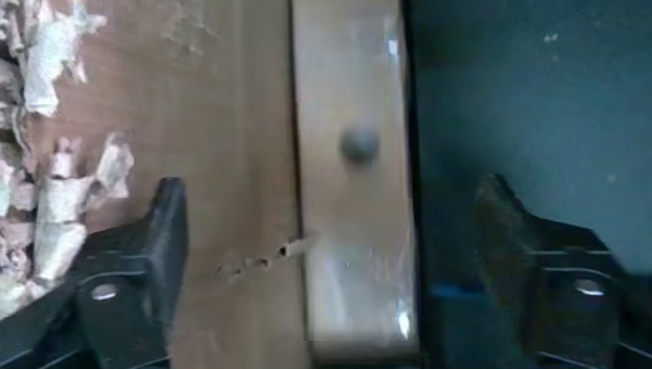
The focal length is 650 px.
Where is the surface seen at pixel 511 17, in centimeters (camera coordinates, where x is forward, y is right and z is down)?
(31.5, 8.8, -8.0)

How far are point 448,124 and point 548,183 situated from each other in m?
0.055

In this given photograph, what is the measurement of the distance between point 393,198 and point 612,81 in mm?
115

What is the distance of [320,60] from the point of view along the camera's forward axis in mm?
316

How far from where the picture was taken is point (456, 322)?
32.3 centimetres

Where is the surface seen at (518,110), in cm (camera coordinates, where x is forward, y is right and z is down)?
(31.7, 9.2, -3.6)

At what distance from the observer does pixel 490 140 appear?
12.58 inches

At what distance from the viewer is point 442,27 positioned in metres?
0.319

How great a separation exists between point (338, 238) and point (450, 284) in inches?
2.39

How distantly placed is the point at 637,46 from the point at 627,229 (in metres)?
0.086

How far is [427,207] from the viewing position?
0.325 metres

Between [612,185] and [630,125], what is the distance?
0.029 m

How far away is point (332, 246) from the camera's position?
12.55 inches

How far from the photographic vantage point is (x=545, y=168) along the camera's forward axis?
316mm

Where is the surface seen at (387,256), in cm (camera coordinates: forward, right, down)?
(31.7, 2.9, 3.5)

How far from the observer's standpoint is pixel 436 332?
32.5 centimetres

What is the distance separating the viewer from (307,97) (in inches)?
12.48

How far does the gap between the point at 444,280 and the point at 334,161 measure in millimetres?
81
